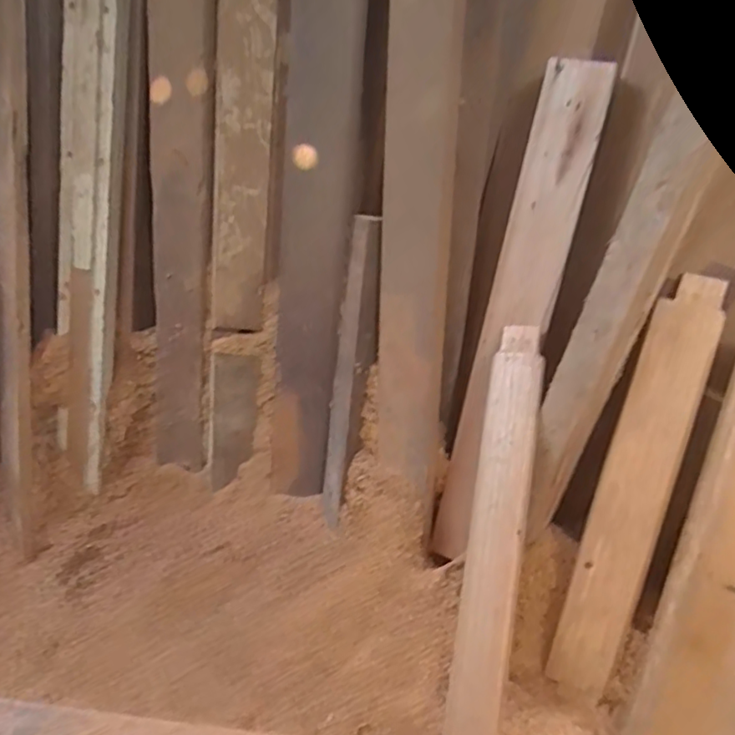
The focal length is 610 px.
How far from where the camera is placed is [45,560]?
1.286m

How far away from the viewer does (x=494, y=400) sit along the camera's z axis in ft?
3.438

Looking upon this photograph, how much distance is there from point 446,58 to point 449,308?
425 millimetres

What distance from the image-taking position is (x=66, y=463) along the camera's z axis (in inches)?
51.09

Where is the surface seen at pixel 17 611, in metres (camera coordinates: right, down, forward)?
(-0.711, 0.497, 1.233)

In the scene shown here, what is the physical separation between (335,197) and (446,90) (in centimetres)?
27.5

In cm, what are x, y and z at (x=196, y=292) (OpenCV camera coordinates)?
(-34.2, -15.0, 121.3)

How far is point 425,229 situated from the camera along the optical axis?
1.070m

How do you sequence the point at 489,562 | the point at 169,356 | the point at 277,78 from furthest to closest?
the point at 169,356 > the point at 277,78 > the point at 489,562

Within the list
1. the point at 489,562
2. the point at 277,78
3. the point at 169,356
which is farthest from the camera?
the point at 169,356

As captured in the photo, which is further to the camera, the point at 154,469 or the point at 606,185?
the point at 154,469

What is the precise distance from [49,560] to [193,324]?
595 mm

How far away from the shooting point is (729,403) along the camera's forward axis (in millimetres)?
929

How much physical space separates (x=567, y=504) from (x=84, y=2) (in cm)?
130.4

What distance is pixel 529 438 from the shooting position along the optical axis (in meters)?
0.976

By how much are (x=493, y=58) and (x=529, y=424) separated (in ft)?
2.038

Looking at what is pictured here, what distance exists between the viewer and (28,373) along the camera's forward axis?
3.971 feet

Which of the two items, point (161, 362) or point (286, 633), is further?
point (161, 362)

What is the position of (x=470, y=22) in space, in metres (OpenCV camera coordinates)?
(0.171, -0.573, 1.006)

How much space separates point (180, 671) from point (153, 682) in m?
0.053

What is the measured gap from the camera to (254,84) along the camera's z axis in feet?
3.627

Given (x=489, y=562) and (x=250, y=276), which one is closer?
(x=489, y=562)

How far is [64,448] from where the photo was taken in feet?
4.219
